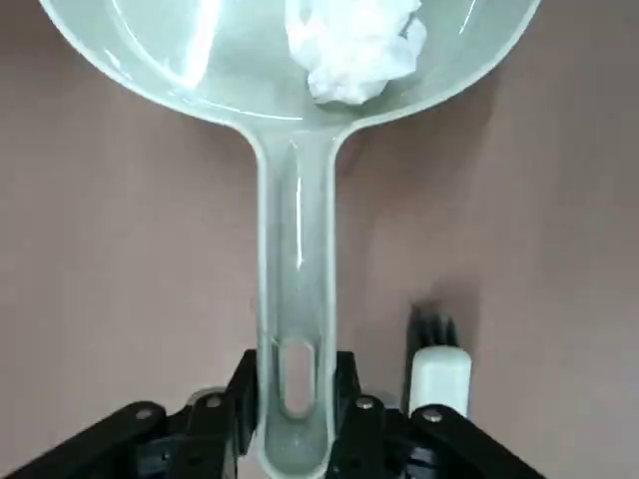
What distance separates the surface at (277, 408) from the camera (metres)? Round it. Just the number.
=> 0.15
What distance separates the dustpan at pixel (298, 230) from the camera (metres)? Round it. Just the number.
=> 0.15
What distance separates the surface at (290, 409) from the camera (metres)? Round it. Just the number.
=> 0.15
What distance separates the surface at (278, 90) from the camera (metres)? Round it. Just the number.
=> 0.20
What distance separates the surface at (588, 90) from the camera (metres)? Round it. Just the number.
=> 0.26
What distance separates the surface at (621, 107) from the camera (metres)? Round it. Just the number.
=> 0.26
